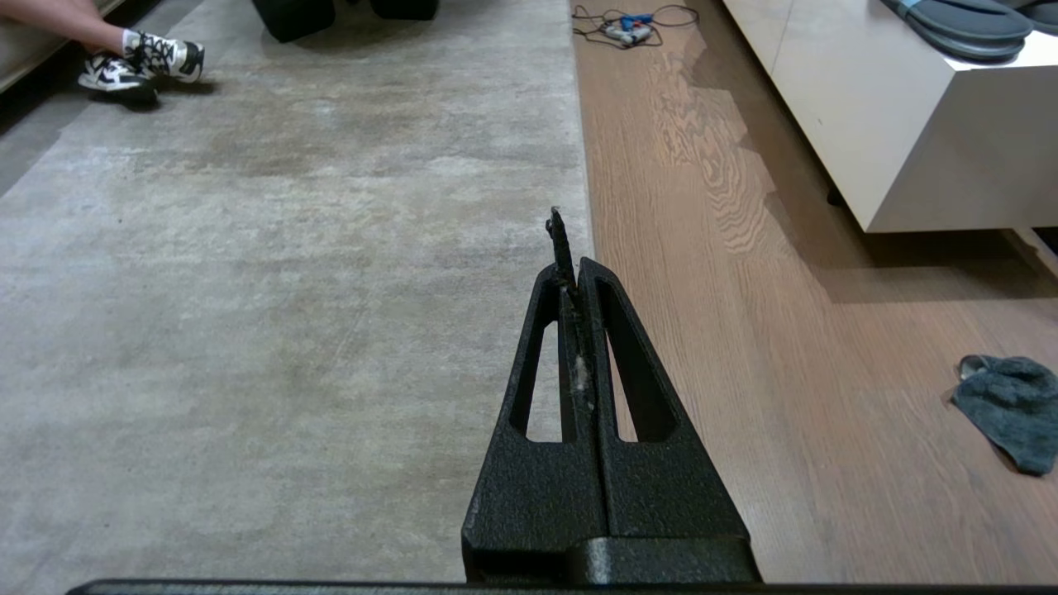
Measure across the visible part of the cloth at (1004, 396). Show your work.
Real span ≈ 15.1 cm
Edges: (1004, 357), (1004, 454)
Span in the image = 454 - 357 = 97 px
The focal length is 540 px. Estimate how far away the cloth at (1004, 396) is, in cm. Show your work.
Distance = focal length * real span / span in the image = 540 * 15.1 / 97 = 84.1 cm
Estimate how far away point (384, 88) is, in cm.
155.5
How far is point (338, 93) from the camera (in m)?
1.543
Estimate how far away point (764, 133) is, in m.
1.351
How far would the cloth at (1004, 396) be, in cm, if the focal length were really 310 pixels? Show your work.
Distance = focal length * real span / span in the image = 310 * 15.1 / 97 = 48.3 cm
